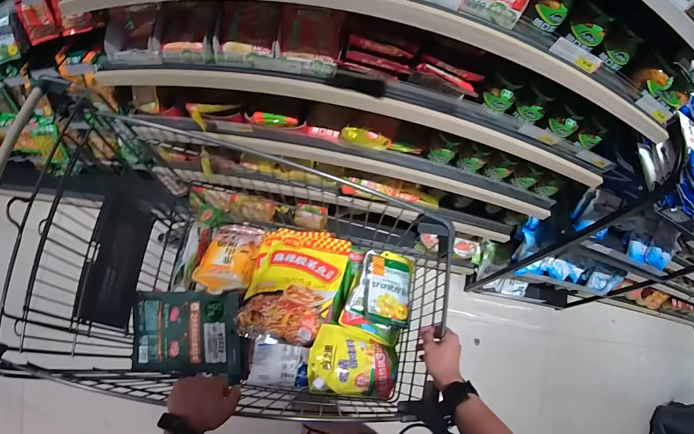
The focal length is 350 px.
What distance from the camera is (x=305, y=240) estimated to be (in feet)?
2.652

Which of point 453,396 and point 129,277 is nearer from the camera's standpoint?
point 453,396

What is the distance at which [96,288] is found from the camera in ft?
1.771

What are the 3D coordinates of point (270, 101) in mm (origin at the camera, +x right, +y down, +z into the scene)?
(-171, -263, 757)

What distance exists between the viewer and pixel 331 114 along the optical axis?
0.777 m

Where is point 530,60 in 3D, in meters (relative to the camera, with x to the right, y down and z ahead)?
(0.280, -0.259, 0.463)

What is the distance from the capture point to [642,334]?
4.285 ft

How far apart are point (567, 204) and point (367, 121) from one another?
0.588 m

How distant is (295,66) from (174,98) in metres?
0.341

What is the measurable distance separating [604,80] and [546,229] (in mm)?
565

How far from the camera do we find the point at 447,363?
1.585 ft

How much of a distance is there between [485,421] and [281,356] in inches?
18.62

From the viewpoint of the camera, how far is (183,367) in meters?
0.649

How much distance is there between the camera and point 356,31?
1.817 ft

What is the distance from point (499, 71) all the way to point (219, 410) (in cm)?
71.0

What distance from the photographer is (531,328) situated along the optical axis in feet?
4.123

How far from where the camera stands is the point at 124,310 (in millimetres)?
610

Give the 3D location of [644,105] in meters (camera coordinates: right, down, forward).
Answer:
(0.548, -0.242, 0.464)

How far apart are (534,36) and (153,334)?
2.993ft
